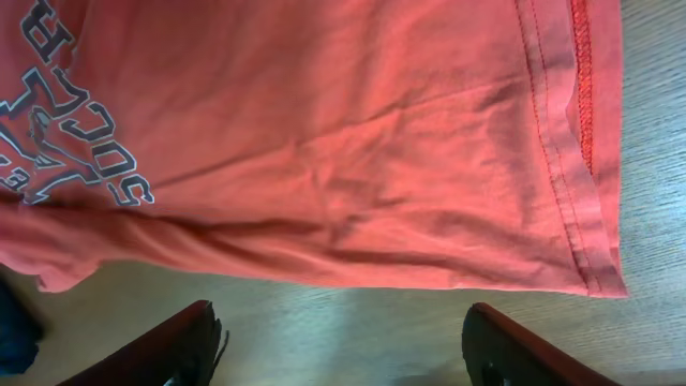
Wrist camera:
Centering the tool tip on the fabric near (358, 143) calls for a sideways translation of 0.01 metres to the right.
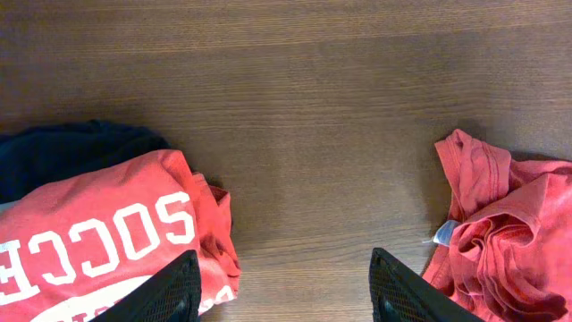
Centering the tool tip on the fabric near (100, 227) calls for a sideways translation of 0.16 metres to the left.
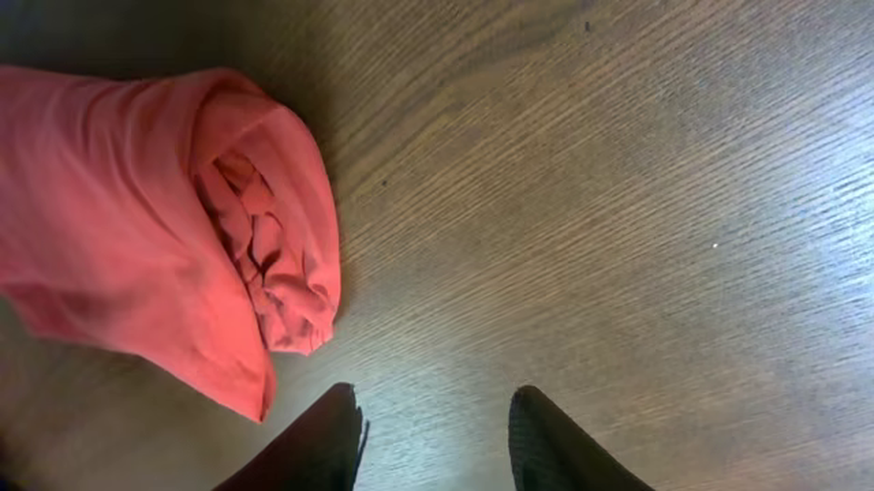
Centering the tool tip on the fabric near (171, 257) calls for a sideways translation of 0.13 metres to the left.
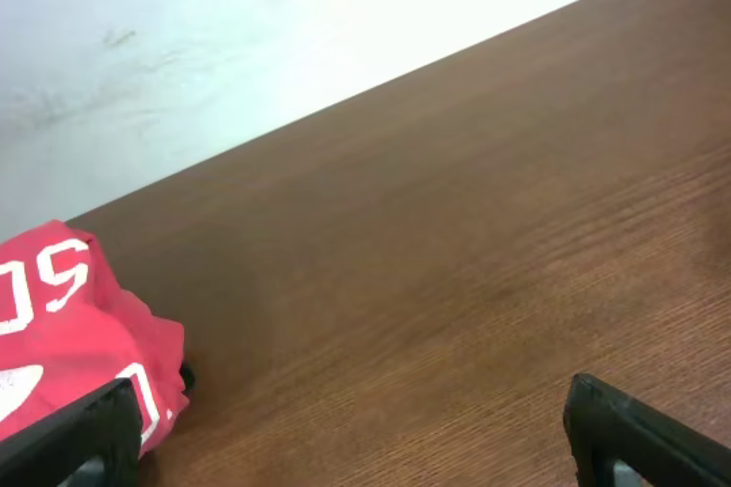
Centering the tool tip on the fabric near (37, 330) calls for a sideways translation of 0.18 metres to the left.
